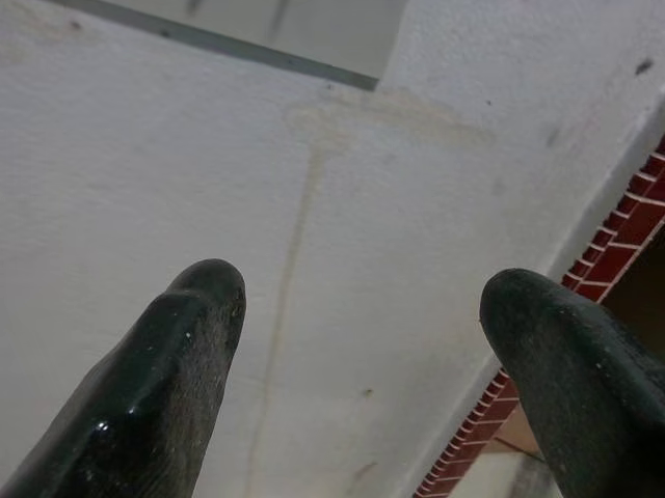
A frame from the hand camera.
Prompt: From this vantage point, how far off is the spot at (87, 82)? Use cm. Number only.
Response: 29.3

Prompt: Next: the spot at (333, 148) or the spot at (259, 294), which is closer to the camera?
Response: spot at (333, 148)

Prompt: The spot at (214, 132) is how far from the spot at (259, 294)? Use cm. Number only.
Response: 17.3

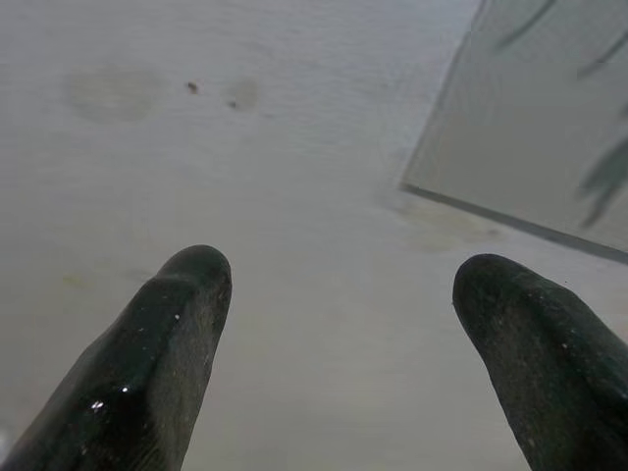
Prompt: From this vantage point, how far off is the spot at (47, 116)? Use cm. Number only.
Response: 31.2

Prompt: Next: the spot at (204, 313) or the spot at (410, 20), which is closer to the camera?
Response: spot at (204, 313)

Prompt: The spot at (410, 20) is how far from the spot at (204, 313)? Use cm. Number only.
Response: 27.1

